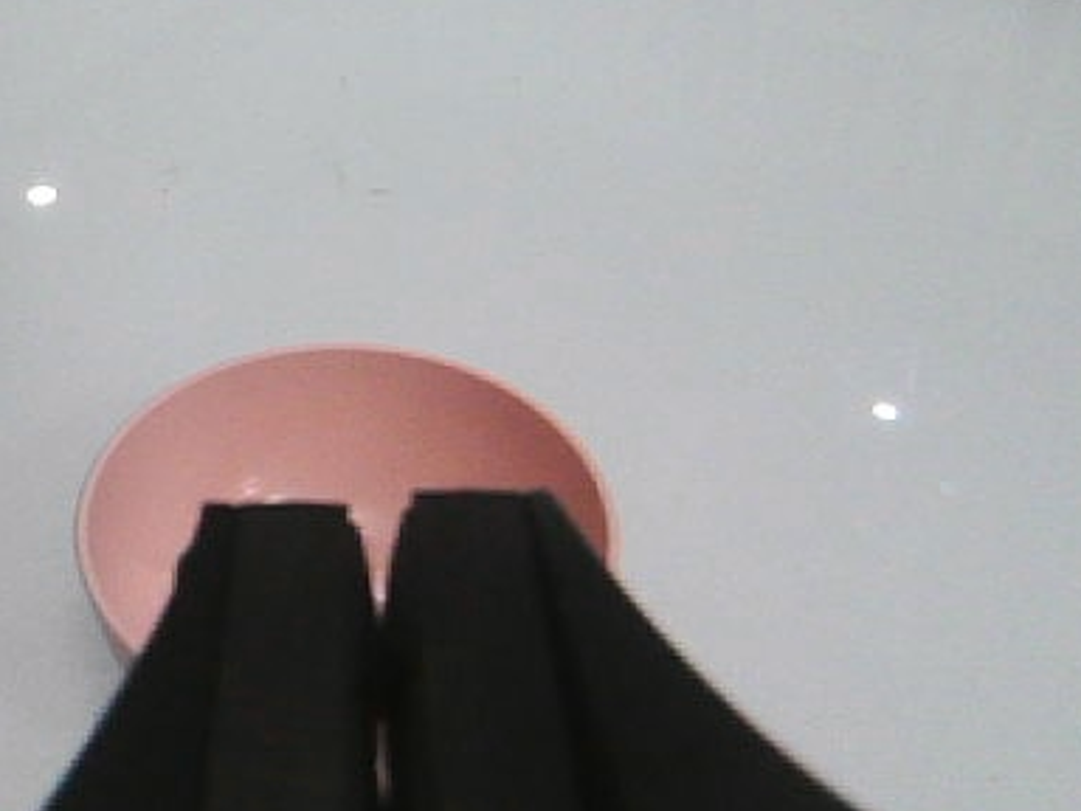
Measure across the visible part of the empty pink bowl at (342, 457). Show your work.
Physical size ≈ 13.6 cm
Edges: (77, 529), (566, 432)
Apparent size = √((566 − 77)² + (529 − 432)²) = 499 px
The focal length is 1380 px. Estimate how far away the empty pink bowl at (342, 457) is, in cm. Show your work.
Distance = focal length × physical size / apparent size = 1380 × 13.6 / 499 = 37.6 cm
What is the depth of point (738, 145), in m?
0.639
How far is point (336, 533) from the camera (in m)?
0.106
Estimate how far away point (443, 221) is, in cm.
57.5
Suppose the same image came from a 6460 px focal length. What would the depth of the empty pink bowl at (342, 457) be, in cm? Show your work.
Distance = focal length × physical size / apparent size = 6460 × 13.6 / 499 = 176.1 cm
